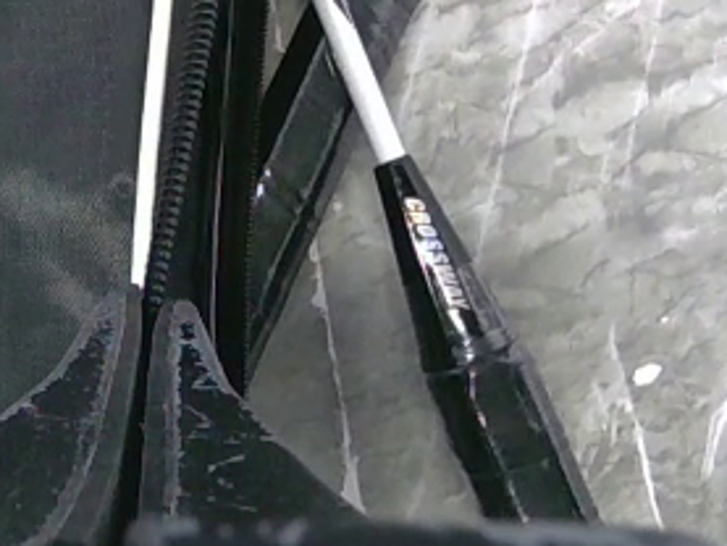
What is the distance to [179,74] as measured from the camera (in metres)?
0.169

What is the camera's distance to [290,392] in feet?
0.877

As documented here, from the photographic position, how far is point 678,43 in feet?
0.961

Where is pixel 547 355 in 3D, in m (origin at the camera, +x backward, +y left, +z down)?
(-0.286, -0.048, 0.021)

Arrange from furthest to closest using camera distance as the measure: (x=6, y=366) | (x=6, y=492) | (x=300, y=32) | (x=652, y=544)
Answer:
(x=300, y=32) > (x=6, y=366) > (x=6, y=492) > (x=652, y=544)

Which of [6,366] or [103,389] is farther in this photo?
[6,366]

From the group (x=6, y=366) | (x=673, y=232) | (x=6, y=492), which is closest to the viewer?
(x=6, y=492)

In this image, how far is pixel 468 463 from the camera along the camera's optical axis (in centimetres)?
24.8

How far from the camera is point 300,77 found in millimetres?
248

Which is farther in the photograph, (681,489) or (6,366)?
(681,489)

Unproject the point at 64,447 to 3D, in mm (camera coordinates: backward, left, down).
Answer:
(-89, 26, 15)

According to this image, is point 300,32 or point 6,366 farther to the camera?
point 300,32

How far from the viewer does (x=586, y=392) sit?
0.290 meters

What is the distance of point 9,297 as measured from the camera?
0.191 metres

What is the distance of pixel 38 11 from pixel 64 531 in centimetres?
14.7

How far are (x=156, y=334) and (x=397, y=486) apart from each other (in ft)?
0.531

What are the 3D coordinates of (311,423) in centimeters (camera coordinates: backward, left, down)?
(-27.0, 1.4, 3.9)

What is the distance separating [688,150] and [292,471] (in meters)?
0.233

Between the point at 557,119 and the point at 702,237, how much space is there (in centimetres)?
5.2

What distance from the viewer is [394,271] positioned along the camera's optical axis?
0.274 meters

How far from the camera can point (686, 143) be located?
0.967 feet

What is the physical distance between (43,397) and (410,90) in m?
0.188

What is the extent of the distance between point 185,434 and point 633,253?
218 millimetres
